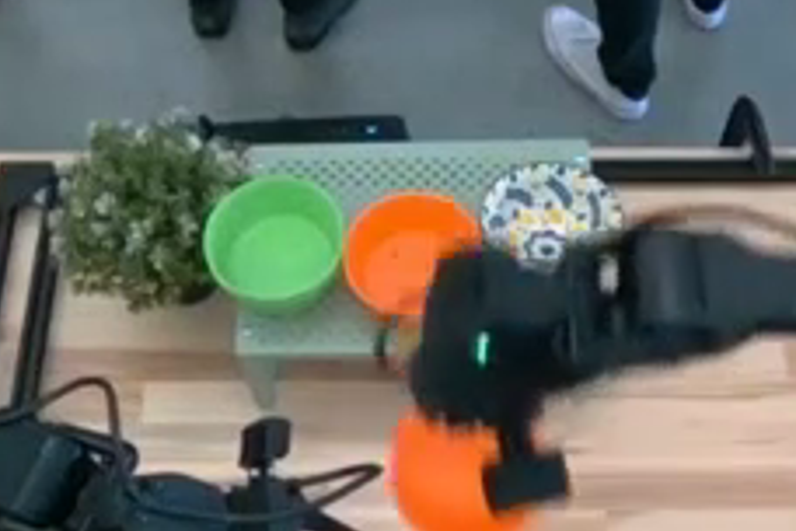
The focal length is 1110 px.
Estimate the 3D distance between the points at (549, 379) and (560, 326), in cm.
6.8
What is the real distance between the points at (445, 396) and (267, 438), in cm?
19.1
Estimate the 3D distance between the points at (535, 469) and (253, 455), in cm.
22.7
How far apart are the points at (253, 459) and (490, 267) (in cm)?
30.6
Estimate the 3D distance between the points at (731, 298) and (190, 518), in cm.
36.5
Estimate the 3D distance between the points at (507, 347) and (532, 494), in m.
0.14
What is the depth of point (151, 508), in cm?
70.4
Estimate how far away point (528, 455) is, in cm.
75.1
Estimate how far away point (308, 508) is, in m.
0.85
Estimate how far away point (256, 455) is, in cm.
83.8
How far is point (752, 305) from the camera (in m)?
0.62
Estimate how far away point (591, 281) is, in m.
0.65
